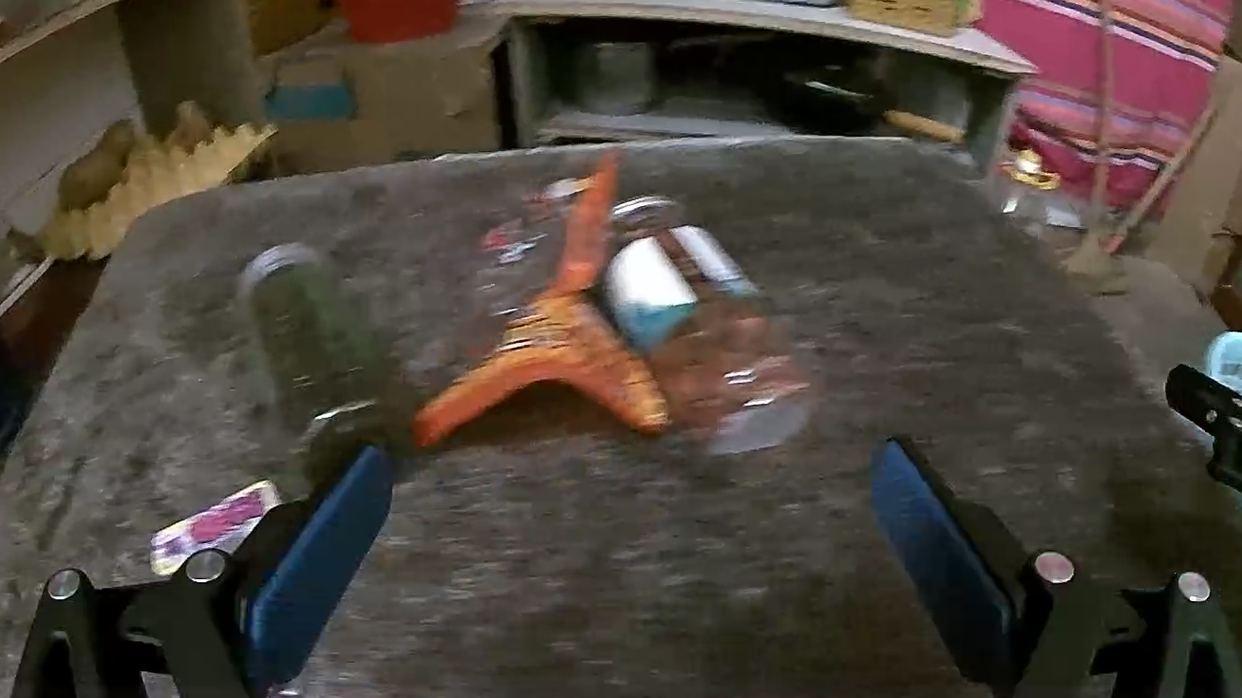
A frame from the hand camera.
From where this photo was taken, how far away is the bottle at [683, 304]?

24.4 cm

Any idea how wide the bottle at [683, 304] is?

5.7 cm

